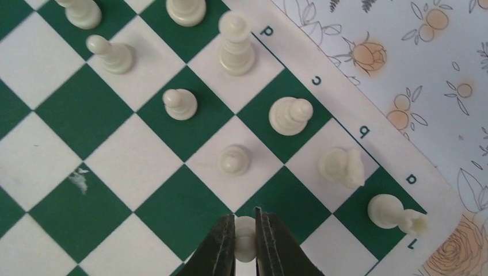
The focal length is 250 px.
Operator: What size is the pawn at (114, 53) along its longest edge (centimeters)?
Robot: 2.2
